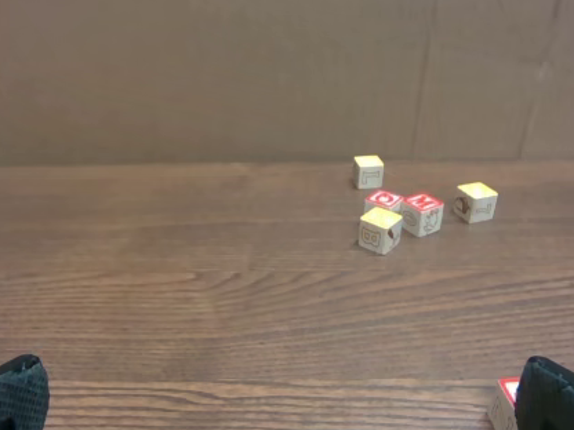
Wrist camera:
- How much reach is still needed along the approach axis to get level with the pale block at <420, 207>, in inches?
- 12.9 in
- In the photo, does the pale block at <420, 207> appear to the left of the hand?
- no
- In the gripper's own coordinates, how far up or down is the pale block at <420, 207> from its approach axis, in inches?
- 4.2 in down
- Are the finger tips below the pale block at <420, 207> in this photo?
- yes
